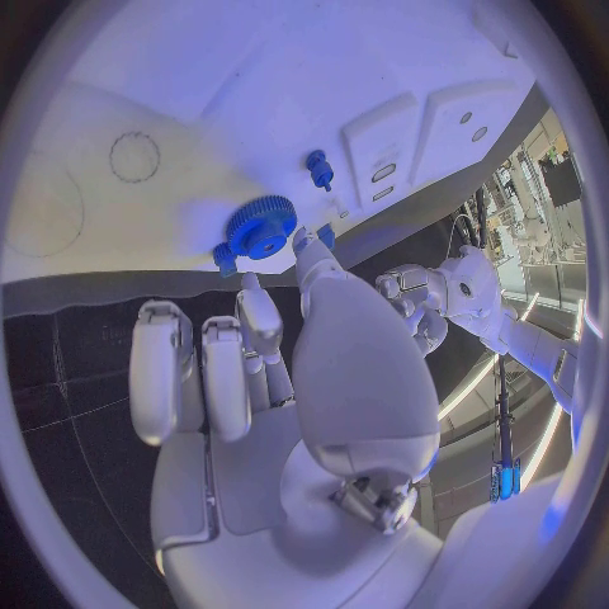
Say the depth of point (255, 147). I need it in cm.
7.3 cm
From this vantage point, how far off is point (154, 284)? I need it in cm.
13.6 cm
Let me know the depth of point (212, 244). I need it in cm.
13.2 cm
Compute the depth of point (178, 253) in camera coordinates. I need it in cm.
11.6 cm
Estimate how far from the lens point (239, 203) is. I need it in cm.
10.5 cm
